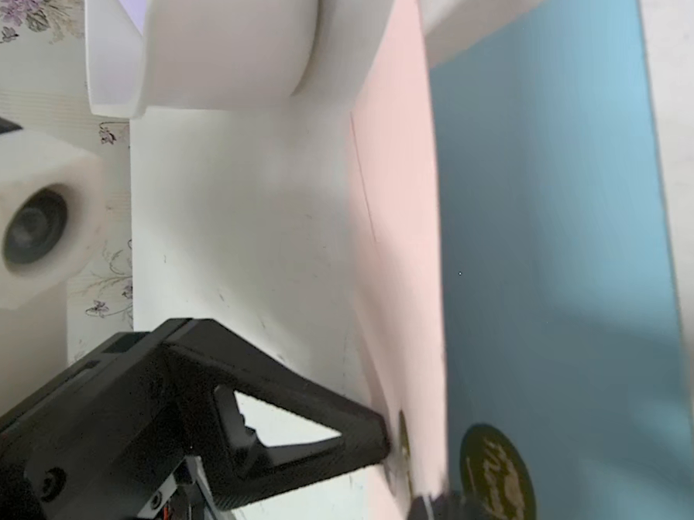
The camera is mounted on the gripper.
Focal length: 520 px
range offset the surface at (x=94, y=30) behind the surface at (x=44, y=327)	8 inches
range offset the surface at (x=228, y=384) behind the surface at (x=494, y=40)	2 inches
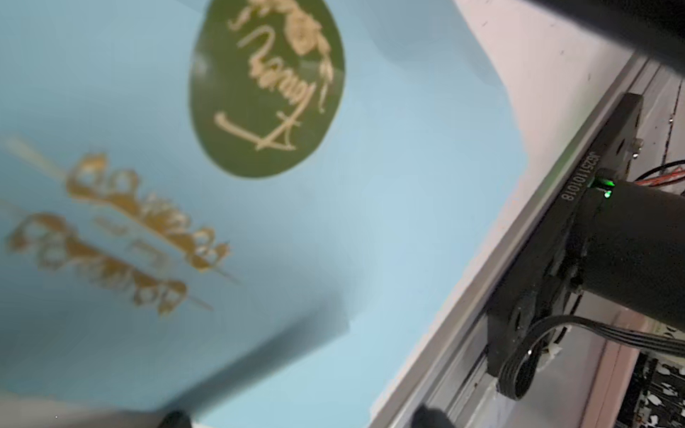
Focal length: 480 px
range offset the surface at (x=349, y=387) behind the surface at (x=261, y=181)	2 inches
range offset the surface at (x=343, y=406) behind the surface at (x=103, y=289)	3 inches
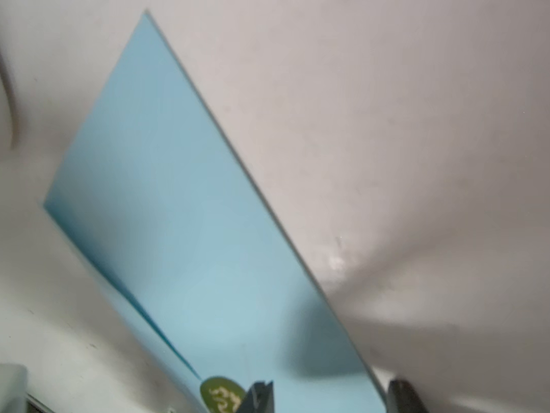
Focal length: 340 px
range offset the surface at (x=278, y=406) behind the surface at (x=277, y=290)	1 inch
